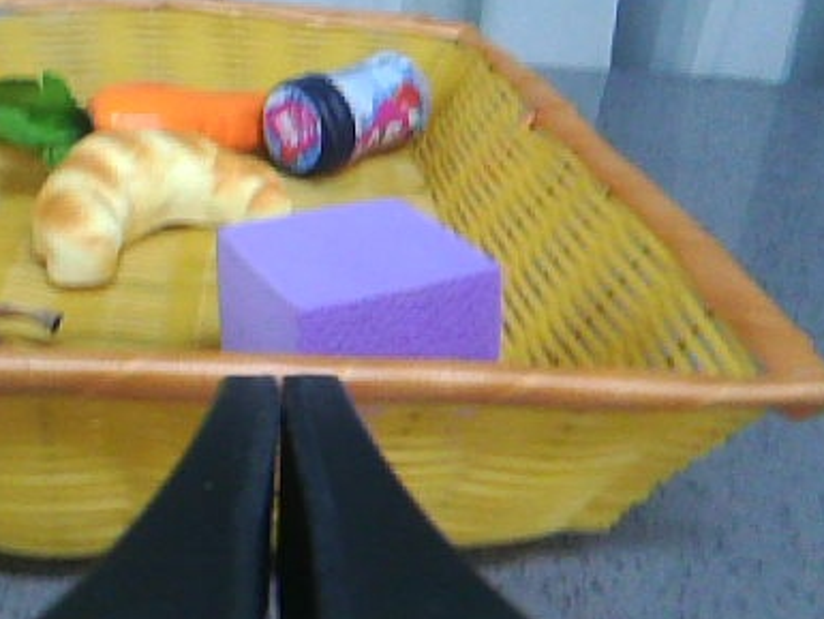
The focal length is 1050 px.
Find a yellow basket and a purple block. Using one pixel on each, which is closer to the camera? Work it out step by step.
Yellow basket: pixel (645, 345), depth ≈ 29.8 cm
Purple block: pixel (360, 279), depth ≈ 26.9 cm
Comparison: 26.9 < 29.8
Closer to the camera: purple block
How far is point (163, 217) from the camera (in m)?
0.432
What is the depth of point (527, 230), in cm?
39.9
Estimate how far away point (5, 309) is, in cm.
33.4
